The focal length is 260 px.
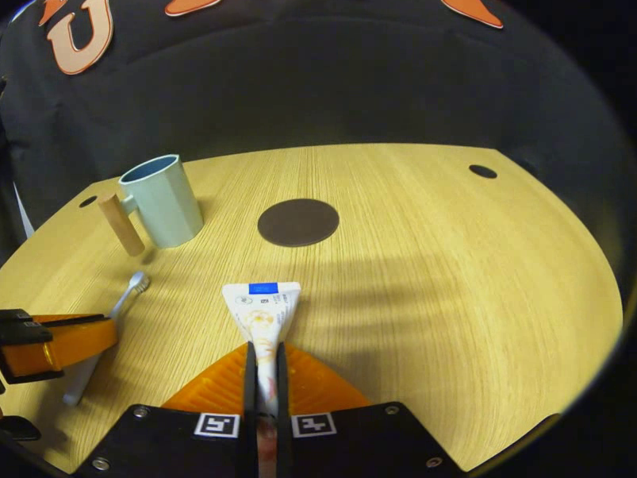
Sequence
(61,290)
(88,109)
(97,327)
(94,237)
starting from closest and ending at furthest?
(97,327), (61,290), (94,237), (88,109)

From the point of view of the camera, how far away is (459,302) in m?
0.174

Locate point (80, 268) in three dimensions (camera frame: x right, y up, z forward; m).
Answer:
(-0.317, -0.048, 0.229)

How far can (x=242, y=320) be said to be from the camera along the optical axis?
13.6 centimetres

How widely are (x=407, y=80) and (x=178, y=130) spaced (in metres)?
0.465

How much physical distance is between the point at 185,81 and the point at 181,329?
18.81 inches

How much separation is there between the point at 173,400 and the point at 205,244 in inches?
8.14

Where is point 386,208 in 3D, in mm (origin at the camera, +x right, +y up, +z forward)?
(78, 38, 278)

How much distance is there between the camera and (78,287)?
20.1cm

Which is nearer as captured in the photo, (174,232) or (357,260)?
(357,260)

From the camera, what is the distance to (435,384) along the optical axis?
0.126m

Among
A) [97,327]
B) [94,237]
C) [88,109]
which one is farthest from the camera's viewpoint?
[88,109]

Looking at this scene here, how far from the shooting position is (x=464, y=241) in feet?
0.743

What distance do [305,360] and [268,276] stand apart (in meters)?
0.105

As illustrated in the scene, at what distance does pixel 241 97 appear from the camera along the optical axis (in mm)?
379

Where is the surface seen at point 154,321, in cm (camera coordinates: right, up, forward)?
(-13.5, -8.2, 17.2)

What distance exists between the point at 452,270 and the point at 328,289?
113 millimetres

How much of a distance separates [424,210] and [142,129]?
22.96 inches

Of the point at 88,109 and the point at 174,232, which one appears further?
the point at 88,109

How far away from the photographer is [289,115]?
40.9cm

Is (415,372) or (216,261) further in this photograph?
(216,261)

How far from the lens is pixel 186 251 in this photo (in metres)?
0.245

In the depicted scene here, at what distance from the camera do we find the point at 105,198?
0.545 ft
